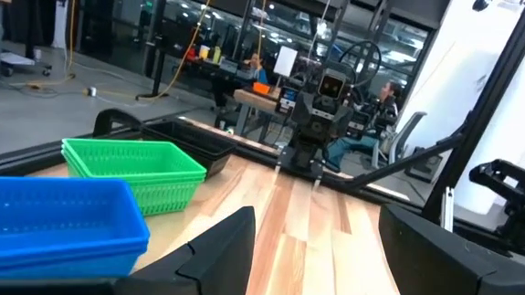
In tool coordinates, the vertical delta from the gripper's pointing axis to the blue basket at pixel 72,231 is 119 millimetres down.
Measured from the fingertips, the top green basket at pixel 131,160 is 429 millimetres away.
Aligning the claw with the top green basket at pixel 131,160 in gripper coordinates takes 255 millimetres left and 89 millimetres down.
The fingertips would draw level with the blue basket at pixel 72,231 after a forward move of 178 millimetres.
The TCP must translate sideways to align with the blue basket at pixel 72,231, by 247 millimetres left.
